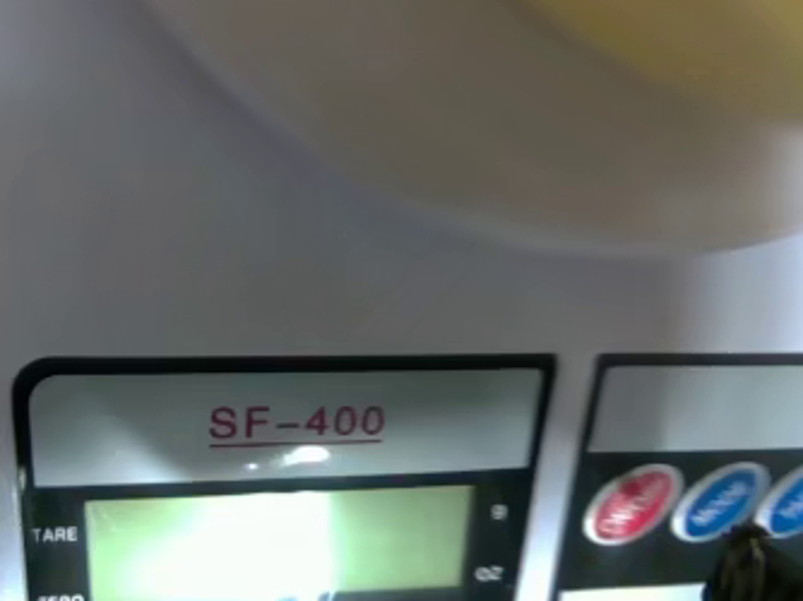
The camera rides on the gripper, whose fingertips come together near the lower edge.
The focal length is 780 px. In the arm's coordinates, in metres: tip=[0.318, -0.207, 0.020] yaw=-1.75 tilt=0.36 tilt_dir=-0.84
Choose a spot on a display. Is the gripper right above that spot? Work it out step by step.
Display: pixel (258, 551)
Going straight down, the gripper lands at: (328, 548)
Error right in the image ≈ -0.010 m
Error up in the image ≈ 0.000 m
Image right, in the arm's axes = (cos(yaw), sin(yaw)) = (cos(-1.75), sin(-1.75)) = (-0.178, -0.984)
Image up, in the arm's axes = (-sin(yaw), cos(yaw)) = (0.984, -0.178)
Move = error right × image right + error up × image up = -0.010 × (-0.178, -0.984) + 0.000 × (0.984, -0.178) = (0.002, 0.010) m
Target = tip + move = (0.318, -0.207) + (0.002, 0.010) = (0.320, -0.197) m
Distance to move = √(0.002² + 0.010²) = 0.010 m
Lined up (within 0.02 m)? 0.010 < 0.02, so yes
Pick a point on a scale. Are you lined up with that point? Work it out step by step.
Scale: pixel (385, 431)
Going straight down, the gripper lands at: (328, 548)
Error right in the image ≈ 0.006 m
Error up in the image ≈ 0.017 m
Image right, in the arm's axes = (cos(yaw), sin(yaw)) = (cos(-1.75), sin(-1.75)) = (-0.178, -0.984)
Image up, in the arm's axes = (-sin(yaw), cos(yaw)) = (0.984, -0.178)
Move = error right × image right + error up × image up = 0.006 × (-0.178, -0.984) + 0.017 × (0.984, -0.178) = (0.016, -0.009) m
Target = tip + move = (0.318, -0.207) + (0.016, -0.009) = (0.334, -0.216) m
Distance to move = √(0.016² + (-0.009)²) = 0.018 m
Lined up (within 0.02 m)? 0.018 < 0.02, so yes
